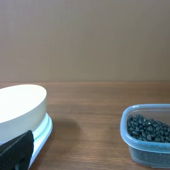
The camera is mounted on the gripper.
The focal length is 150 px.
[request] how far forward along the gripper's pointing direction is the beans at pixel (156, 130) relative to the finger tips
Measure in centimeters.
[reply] 15.3 centimeters
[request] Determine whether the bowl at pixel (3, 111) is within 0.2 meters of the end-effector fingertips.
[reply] no
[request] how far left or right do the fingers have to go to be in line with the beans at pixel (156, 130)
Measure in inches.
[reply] 3.6 inches to the right
